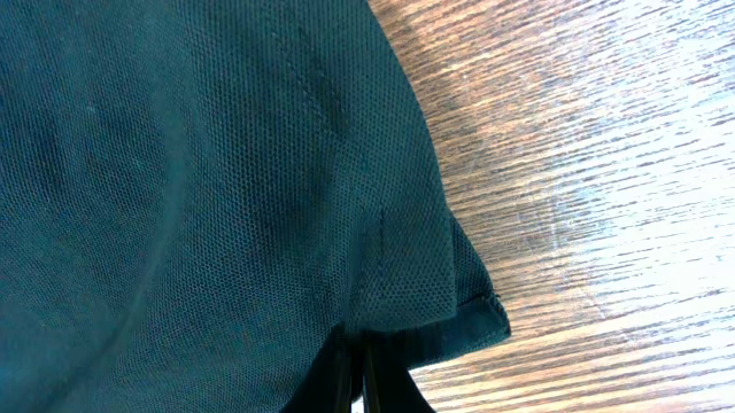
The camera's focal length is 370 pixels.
find the forward offset of the cloth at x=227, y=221 from the fingertips along the gripper's axis
(Unit: centimetres)
Answer: 1.4 centimetres
Give the lateral move that would center the gripper on the cloth.
1) right by 3.5 centimetres 2) left by 3.5 centimetres
Answer: 2) left by 3.5 centimetres
